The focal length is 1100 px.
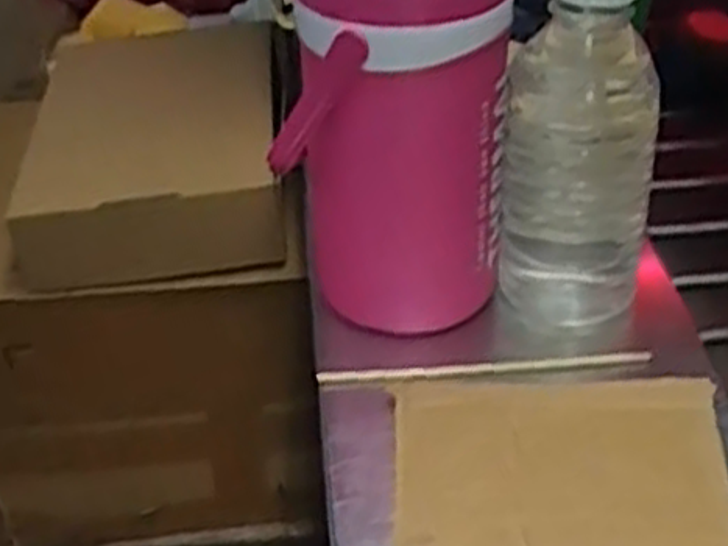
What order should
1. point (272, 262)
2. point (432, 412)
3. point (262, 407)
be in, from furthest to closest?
point (262, 407) → point (272, 262) → point (432, 412)

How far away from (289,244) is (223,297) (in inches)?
2.68

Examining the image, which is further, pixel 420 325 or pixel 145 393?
pixel 145 393

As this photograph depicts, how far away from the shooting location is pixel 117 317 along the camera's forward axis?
2.928 ft

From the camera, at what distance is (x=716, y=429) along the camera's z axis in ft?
1.971

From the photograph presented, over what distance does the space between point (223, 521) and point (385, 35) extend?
62.2 centimetres

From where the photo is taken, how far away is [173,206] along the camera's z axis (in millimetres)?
842

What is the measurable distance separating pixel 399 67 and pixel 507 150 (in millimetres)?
128

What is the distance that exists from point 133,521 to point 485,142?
59.5cm

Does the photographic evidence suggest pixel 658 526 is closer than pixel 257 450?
Yes

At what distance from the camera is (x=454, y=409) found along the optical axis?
0.626 meters

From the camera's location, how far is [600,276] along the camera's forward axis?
2.264ft

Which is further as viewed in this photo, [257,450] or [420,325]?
[257,450]

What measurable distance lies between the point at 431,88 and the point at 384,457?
0.202m

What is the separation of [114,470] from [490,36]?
0.599m

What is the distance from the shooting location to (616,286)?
0.688 metres

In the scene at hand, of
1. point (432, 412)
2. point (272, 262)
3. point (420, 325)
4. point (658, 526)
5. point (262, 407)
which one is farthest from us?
point (262, 407)

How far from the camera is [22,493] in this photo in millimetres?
1020

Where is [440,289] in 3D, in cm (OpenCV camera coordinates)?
(4.8, 1.0, 68.6)

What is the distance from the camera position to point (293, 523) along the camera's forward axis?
1059 millimetres

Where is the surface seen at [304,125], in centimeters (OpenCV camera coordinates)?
(-3.3, -8.3, 61.9)

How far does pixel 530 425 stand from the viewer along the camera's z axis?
0.606 m

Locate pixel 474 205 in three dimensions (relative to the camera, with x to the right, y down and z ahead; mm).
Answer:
(66, -40, 647)
